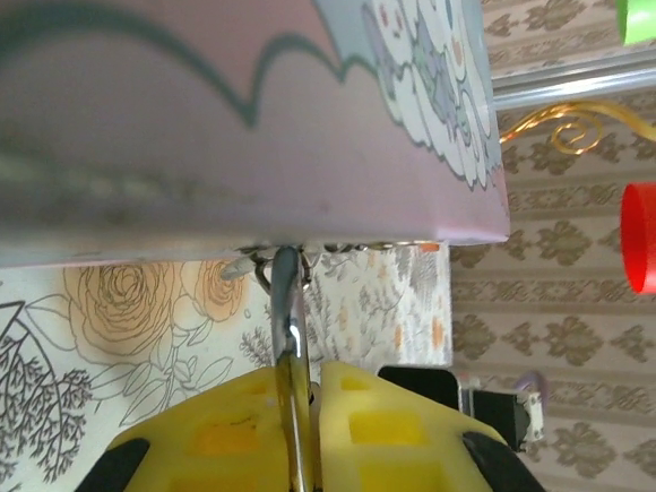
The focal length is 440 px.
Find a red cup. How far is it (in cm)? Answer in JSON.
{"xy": [639, 195], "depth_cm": 31.3}
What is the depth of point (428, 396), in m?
0.19
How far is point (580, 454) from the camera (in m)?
0.58
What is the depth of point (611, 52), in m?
0.64
